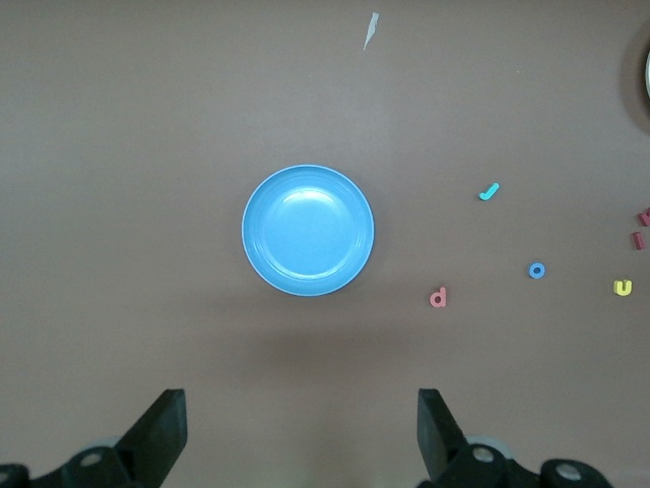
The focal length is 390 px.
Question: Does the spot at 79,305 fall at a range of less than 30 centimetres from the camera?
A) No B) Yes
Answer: A

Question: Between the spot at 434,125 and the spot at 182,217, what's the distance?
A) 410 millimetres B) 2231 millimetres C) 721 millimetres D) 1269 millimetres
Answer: A

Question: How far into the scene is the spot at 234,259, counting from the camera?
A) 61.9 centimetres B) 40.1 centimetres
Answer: A

